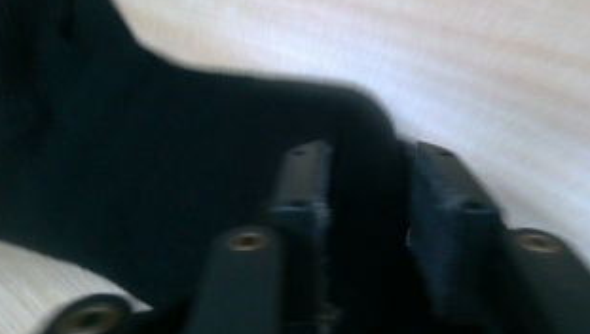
> How far from the camera would you say the spot at pixel (126, 12) is?
(A) 0.114 meters (B) 0.185 meters (C) 0.486 meters (D) 0.300 meters
(B) 0.185 meters
> Between the spot at pixel (553, 333) and the spot at pixel (300, 222), which is further from where the shot was taken?
(A) the spot at pixel (300, 222) (B) the spot at pixel (553, 333)
(A) the spot at pixel (300, 222)
> Tell me the distance from the camera to the spot at pixel (42, 253).
(A) 0.142 meters (B) 0.093 meters (C) 0.335 meters (D) 0.218 meters
(A) 0.142 meters
